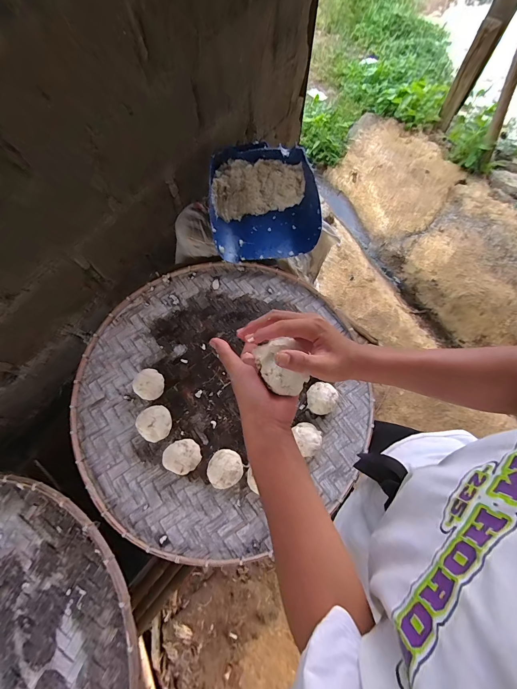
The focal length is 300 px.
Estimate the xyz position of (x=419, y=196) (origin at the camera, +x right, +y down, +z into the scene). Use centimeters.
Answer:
(85.4, -78.8, 161.8)

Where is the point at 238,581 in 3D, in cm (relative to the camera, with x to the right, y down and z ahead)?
(-7.3, 87.1, 112.1)

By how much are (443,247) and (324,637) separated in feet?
5.63

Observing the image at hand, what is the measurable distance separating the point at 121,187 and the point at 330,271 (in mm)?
1065

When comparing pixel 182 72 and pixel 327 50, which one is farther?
pixel 327 50

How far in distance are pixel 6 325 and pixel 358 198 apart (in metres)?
1.71

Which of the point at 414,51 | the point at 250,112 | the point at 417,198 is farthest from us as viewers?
the point at 414,51

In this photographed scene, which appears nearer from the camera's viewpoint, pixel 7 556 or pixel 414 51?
pixel 7 556

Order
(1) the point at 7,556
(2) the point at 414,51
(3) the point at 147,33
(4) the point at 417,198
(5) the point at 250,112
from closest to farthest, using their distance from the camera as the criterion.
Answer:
(3) the point at 147,33 < (1) the point at 7,556 < (5) the point at 250,112 < (4) the point at 417,198 < (2) the point at 414,51

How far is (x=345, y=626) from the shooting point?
27.1 cm

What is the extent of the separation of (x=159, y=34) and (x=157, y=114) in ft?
0.43

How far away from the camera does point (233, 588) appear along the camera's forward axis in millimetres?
1113

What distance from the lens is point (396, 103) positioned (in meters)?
1.68

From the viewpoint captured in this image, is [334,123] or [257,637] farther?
[334,123]

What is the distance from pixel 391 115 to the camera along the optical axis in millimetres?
1716

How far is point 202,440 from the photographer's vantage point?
712mm

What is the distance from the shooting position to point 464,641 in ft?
0.55

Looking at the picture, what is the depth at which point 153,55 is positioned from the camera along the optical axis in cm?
58.6

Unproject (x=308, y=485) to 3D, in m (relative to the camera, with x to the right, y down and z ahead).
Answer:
(0.058, 0.163, 0.352)

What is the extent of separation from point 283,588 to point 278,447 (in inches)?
5.42

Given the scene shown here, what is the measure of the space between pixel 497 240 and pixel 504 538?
1.80 metres

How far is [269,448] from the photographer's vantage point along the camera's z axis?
35.1 centimetres

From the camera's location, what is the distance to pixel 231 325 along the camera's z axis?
0.80m
